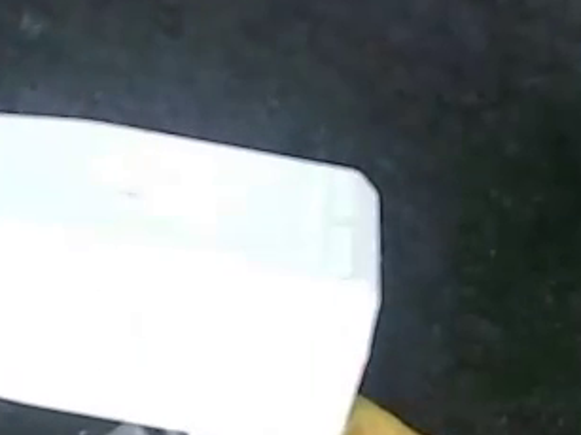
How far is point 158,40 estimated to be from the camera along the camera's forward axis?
10.2 centimetres

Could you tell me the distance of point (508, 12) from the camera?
0.095 meters

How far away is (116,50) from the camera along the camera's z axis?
0.337ft

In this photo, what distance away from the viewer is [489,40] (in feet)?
0.318

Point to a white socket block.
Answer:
[112, 278]

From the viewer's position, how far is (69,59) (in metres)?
0.104

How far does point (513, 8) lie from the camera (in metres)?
0.095
